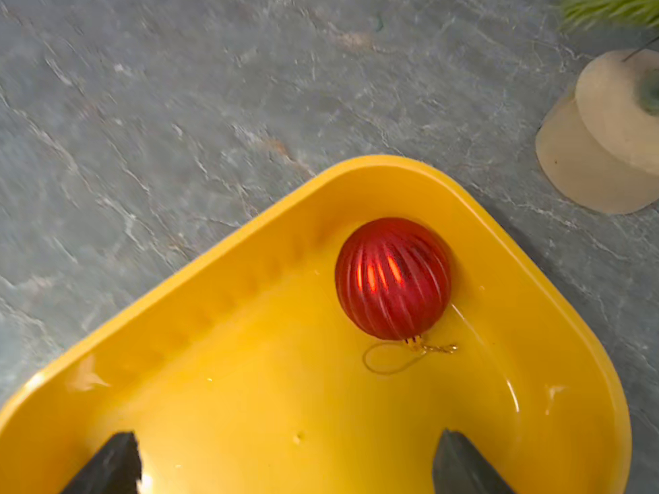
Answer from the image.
For the ribbed red ornament, the width is 54mm.
The camera depth at the ribbed red ornament is 210mm.
